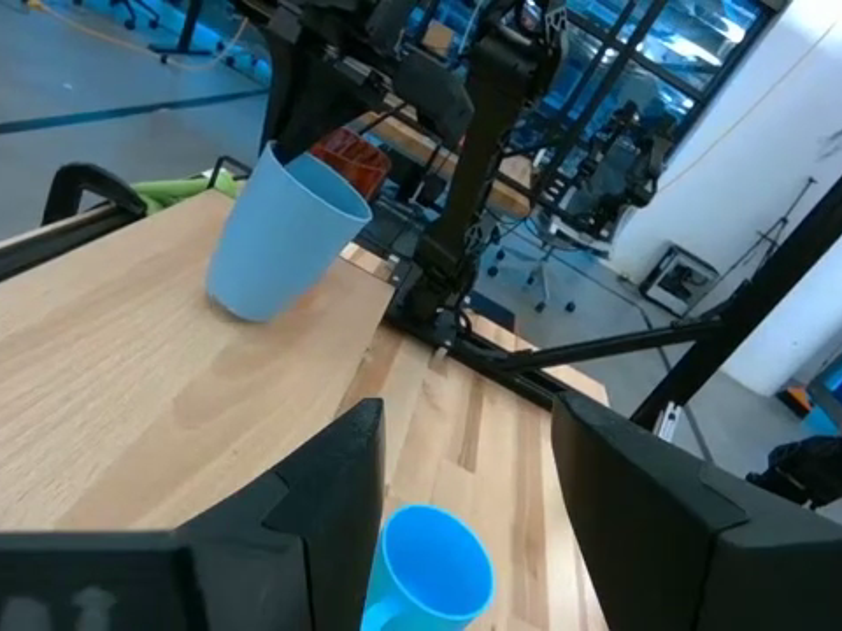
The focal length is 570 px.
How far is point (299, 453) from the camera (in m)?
0.08
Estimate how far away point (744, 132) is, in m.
5.26
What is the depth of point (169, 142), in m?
3.32
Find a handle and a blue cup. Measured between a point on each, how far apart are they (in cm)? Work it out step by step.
Handle: at (383, 607), depth ≈ 35.1 cm
Blue cup: at (300, 212), depth ≈ 34.0 cm
Gap in the image plane ≈ 24.7 cm
Depth gap = 35.1 - 34.0 = 1.1 cm
Straight-line distance = √(gap in the image plane² + depth gap²) = √(24.7² + 1.1²) = 24.7 cm
